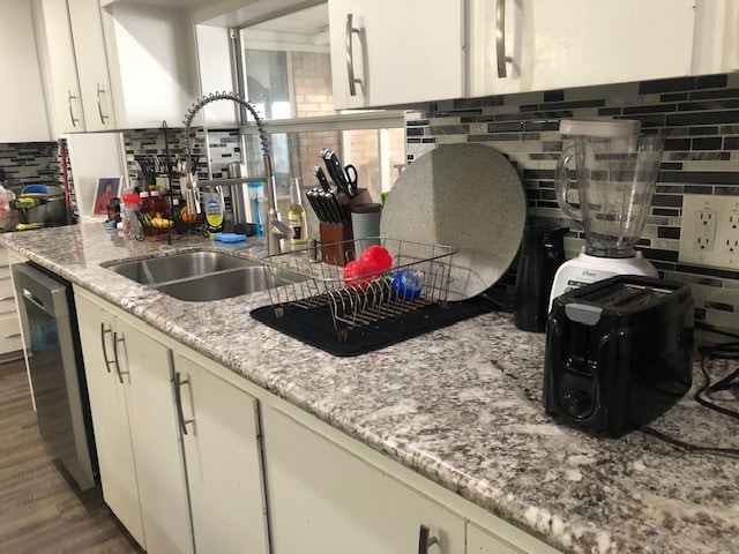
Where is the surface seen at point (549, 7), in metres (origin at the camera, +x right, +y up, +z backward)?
(0.29, 0.43, -0.99)

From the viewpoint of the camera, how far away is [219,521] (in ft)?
4.99

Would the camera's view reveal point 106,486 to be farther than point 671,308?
Yes

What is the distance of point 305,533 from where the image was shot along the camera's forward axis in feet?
3.94

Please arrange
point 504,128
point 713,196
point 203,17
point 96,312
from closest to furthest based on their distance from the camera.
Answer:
point 713,196 < point 504,128 < point 96,312 < point 203,17

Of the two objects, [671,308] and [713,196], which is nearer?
[671,308]

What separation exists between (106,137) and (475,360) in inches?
139

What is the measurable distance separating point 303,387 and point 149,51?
7.61ft

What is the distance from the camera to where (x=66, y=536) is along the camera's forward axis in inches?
87.4

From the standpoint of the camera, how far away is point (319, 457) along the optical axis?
1118 millimetres

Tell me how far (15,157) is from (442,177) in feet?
13.6

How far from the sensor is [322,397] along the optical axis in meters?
1.06

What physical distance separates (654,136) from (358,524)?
925 millimetres

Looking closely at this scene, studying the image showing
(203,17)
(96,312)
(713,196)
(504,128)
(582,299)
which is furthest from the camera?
(203,17)

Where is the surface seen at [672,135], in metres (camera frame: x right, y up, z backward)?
(0.60, 0.28, -1.23)

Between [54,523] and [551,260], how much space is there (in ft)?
6.78

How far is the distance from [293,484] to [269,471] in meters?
0.09

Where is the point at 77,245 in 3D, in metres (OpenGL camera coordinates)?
(-1.26, 0.14, -2.66)

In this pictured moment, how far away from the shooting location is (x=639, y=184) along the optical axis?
125 centimetres

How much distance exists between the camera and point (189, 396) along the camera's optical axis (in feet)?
5.04

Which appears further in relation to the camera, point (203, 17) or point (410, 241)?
point (203, 17)

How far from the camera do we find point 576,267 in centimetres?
116

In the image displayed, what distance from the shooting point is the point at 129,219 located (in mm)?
2838
